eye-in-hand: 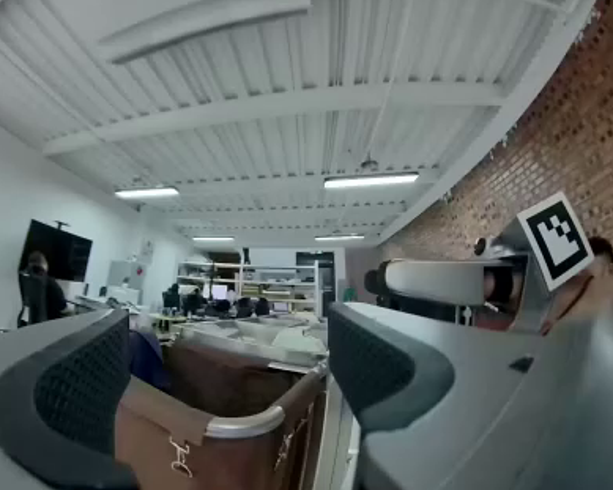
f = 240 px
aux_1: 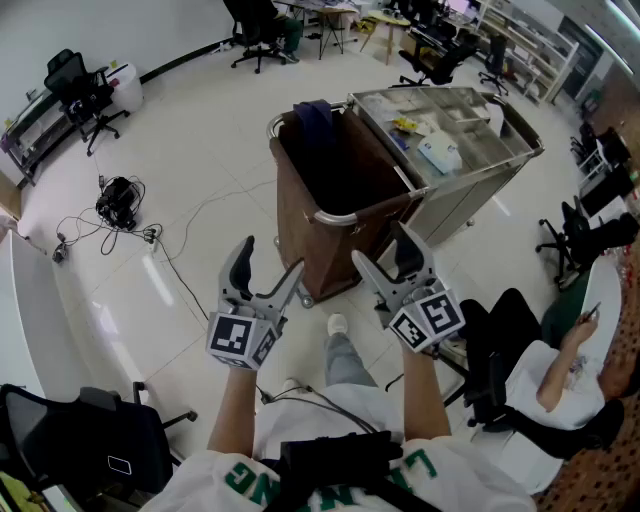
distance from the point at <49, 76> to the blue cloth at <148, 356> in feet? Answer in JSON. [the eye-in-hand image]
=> {"estimate_ft": 9.3}
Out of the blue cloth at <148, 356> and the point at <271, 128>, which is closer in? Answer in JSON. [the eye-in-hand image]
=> {"estimate": "blue cloth at <148, 356>"}
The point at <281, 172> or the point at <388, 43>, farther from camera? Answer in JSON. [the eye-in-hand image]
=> {"estimate": "point at <281, 172>"}
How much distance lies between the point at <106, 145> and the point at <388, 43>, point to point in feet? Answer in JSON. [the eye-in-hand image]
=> {"estimate_ft": 11.7}
